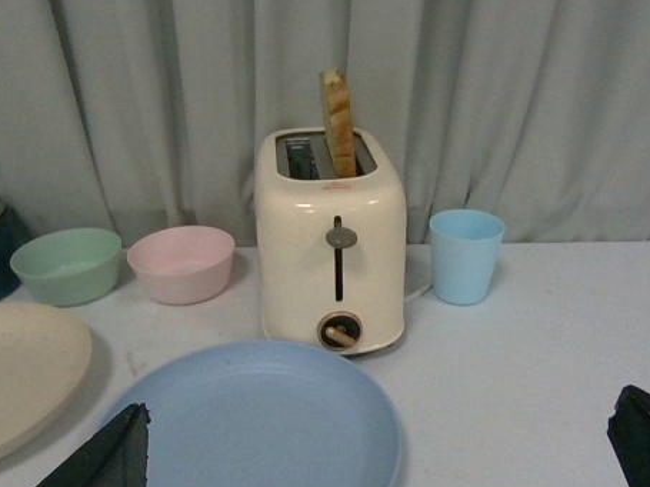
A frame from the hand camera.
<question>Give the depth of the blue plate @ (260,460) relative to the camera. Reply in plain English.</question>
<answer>Relative to the camera, the blue plate @ (260,460) sits at a depth of 410 millimeters.</answer>
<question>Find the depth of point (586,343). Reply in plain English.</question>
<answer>In camera coordinates, point (586,343) has a depth of 545 millimeters.</answer>
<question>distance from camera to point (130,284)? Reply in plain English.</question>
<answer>The estimated depth of point (130,284) from the camera is 644 millimeters.</answer>
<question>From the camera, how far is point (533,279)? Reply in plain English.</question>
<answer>Measured from the camera, point (533,279) is 649 millimeters away.</answer>
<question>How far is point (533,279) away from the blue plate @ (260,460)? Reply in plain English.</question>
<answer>From point (533,279) to the blue plate @ (260,460) it is 390 millimeters.</answer>
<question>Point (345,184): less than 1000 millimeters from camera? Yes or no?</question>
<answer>yes</answer>
